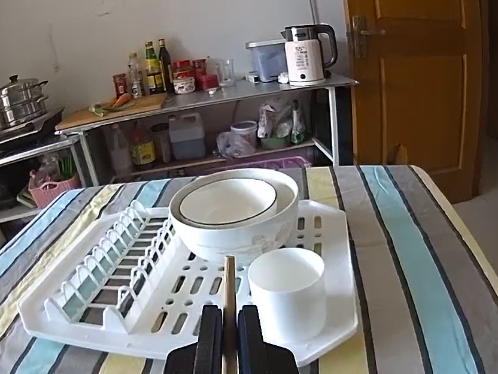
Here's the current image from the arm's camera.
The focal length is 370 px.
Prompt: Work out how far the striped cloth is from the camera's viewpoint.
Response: ~29.1 cm

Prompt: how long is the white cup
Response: ~8.8 cm

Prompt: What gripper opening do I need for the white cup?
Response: ~5.9 cm

